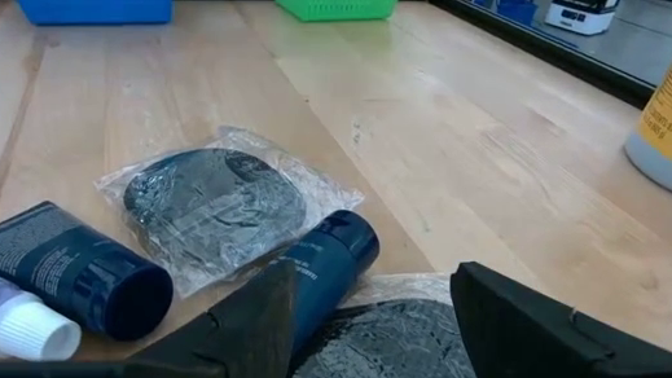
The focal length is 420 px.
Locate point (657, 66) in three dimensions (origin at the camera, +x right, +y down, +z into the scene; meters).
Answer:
(2.451, -0.934, 3.267)

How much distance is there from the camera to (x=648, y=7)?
3.976 meters

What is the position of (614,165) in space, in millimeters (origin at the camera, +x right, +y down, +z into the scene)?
(196, -17, 299)

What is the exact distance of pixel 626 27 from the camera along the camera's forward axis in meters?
4.118

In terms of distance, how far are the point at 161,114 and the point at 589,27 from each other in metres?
4.388

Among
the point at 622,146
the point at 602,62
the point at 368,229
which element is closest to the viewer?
the point at 368,229

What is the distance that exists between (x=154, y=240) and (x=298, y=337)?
0.082 m

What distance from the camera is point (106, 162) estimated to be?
23.6 cm

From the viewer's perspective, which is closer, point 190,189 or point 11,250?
point 11,250

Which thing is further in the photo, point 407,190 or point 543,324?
point 407,190

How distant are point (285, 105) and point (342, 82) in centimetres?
6.9

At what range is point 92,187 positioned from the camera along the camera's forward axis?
21.8 cm

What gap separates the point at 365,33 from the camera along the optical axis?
48.6cm

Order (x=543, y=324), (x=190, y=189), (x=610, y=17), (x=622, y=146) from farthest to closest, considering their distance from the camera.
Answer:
1. (x=610, y=17)
2. (x=622, y=146)
3. (x=190, y=189)
4. (x=543, y=324)

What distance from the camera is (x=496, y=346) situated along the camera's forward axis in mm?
83

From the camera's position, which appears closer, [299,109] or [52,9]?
[299,109]

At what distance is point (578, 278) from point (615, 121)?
0.739ft

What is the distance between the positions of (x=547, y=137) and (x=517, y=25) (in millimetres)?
258

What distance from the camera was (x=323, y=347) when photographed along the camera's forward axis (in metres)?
0.152

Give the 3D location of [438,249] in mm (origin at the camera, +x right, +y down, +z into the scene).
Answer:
(50, 30, 208)

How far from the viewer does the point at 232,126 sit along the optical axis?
0.284 metres

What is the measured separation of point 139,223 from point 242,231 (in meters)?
0.046

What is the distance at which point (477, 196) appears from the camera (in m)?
0.249
